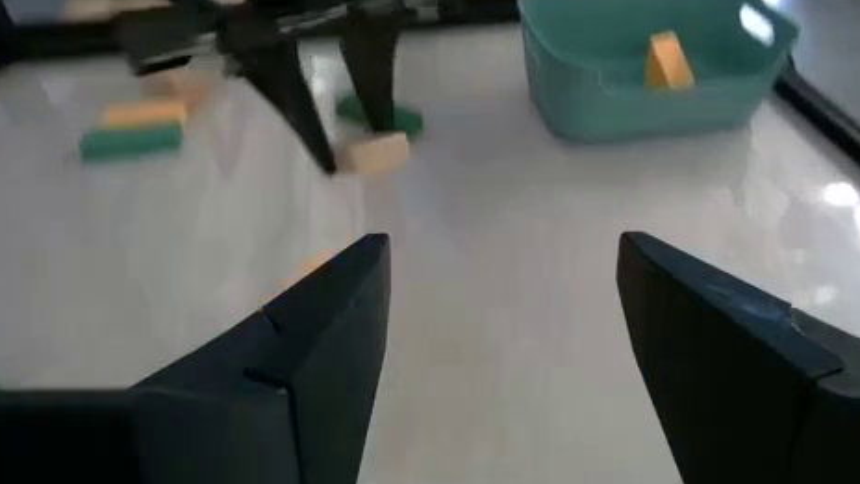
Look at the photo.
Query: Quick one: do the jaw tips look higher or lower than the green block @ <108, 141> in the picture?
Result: Lower
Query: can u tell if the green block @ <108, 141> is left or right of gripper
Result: Left
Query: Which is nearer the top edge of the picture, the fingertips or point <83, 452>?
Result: The fingertips
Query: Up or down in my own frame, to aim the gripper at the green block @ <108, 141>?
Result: Down
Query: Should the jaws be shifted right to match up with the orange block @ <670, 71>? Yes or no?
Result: Yes
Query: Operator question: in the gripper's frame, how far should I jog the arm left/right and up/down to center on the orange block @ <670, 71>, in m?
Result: 0.166 m right, 0.052 m down
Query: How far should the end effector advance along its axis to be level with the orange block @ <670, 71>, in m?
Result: 0.408 m
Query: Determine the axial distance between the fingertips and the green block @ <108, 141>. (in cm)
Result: 33.9 cm
